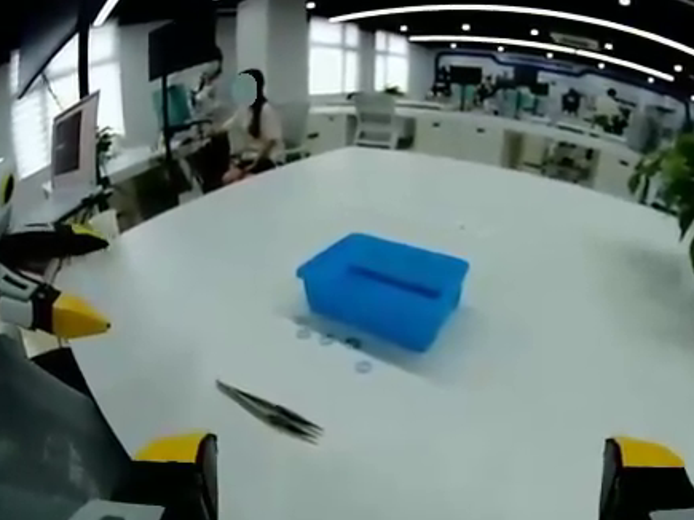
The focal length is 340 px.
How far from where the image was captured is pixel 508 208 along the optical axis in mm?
669

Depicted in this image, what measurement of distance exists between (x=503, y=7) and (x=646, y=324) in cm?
495.3

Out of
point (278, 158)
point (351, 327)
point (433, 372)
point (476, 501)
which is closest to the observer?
point (476, 501)

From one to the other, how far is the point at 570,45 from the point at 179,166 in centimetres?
574.7

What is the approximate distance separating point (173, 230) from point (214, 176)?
1932mm

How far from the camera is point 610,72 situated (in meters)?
3.672

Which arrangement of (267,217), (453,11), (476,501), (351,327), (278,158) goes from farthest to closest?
(453,11), (278,158), (267,217), (351,327), (476,501)

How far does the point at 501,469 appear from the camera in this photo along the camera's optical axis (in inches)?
7.90

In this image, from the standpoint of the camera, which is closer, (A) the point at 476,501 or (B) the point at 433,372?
(A) the point at 476,501

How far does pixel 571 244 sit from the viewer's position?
1.676 ft

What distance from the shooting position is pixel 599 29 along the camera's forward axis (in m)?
3.082

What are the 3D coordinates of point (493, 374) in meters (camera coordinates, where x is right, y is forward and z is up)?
(0.138, 0.289, -0.110)

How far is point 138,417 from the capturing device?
0.264 meters

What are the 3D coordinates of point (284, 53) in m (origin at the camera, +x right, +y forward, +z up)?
(-0.932, 3.821, 2.708)

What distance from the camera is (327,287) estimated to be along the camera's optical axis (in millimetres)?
362

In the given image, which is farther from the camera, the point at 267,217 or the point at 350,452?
the point at 267,217

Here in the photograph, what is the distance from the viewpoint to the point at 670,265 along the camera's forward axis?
0.431m

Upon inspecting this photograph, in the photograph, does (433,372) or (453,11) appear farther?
(453,11)

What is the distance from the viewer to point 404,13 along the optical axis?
4.887 m

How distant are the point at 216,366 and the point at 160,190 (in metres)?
2.569

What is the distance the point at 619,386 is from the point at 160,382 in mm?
481

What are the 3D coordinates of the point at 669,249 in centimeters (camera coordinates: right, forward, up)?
(69.2, 48.6, 3.7)

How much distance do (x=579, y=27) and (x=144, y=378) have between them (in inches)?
238.86
